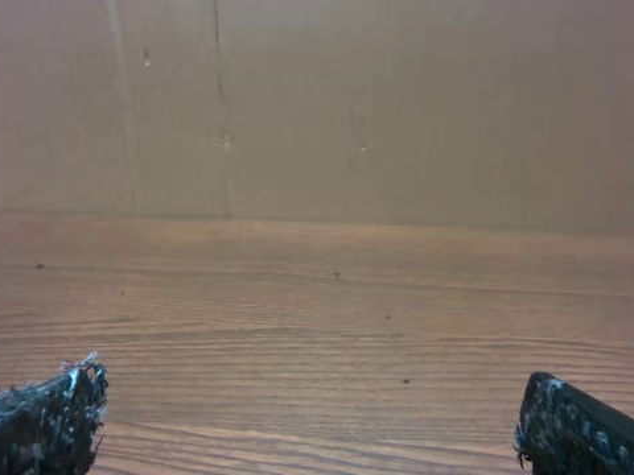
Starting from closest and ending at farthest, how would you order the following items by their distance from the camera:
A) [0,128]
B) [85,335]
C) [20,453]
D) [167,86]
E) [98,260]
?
[20,453]
[85,335]
[98,260]
[167,86]
[0,128]

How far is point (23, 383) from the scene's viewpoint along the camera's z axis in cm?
34.2

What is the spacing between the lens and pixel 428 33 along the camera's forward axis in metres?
0.531

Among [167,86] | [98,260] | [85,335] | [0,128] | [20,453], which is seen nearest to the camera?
[20,453]

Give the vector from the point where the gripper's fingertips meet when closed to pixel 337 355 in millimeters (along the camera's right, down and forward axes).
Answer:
(18, 68, 278)

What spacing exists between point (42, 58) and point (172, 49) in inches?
7.22

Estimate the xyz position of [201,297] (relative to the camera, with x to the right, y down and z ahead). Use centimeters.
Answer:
(-12.2, 6.3, 45.3)

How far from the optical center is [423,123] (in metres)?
0.575

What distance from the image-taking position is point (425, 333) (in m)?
0.401

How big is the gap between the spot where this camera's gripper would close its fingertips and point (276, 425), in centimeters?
23.6

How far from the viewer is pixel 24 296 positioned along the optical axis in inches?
17.84

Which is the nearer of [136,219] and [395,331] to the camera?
[395,331]

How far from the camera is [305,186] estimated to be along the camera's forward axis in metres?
0.623

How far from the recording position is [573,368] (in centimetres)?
35.7

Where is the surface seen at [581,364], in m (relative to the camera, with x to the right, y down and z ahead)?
(0.224, 0.108, 0.360)

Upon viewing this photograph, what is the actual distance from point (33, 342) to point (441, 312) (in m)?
0.385

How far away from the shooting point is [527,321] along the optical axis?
0.415 m

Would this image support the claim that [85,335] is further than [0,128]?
No

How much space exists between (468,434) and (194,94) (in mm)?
515

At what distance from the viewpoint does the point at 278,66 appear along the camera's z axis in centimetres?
56.0

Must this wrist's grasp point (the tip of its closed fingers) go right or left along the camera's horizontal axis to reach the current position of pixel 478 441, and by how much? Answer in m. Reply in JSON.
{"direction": "right", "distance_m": 0.112}

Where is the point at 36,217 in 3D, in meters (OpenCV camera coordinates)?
(-0.430, -0.031, 0.652)

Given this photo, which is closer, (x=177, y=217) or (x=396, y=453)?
(x=396, y=453)

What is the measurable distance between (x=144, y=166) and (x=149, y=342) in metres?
0.330

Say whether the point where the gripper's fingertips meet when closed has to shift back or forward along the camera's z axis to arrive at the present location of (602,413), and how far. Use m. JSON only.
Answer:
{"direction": "back", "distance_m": 0.023}

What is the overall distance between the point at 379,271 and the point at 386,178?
0.165 metres

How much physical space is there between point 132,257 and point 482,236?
46.2cm
